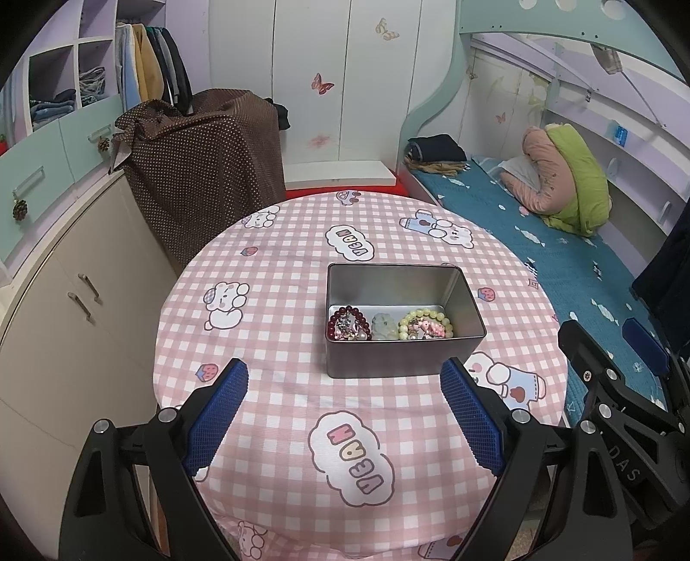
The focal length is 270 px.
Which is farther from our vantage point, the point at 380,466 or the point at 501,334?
the point at 501,334

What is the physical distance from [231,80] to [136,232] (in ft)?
3.240

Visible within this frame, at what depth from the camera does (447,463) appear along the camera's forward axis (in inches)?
7.65

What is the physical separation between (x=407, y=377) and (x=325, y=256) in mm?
210

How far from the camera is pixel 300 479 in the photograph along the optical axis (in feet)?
0.607

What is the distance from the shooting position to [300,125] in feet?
4.364

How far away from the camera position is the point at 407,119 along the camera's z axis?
1361 millimetres

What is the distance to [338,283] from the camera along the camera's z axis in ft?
0.950

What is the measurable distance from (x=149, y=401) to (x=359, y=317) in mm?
919

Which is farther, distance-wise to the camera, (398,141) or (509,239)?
(398,141)

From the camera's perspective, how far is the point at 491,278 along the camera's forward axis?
1.210 ft

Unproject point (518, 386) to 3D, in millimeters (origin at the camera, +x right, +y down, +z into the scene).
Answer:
(196, 110, 244)

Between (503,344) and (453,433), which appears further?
(503,344)

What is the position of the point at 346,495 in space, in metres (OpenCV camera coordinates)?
(0.000, 0.173, 0.177)

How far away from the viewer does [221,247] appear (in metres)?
0.397

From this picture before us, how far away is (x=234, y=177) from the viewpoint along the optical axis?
2.485 ft

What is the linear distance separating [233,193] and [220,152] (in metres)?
0.155

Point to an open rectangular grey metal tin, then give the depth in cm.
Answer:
[401, 358], 22.9 cm
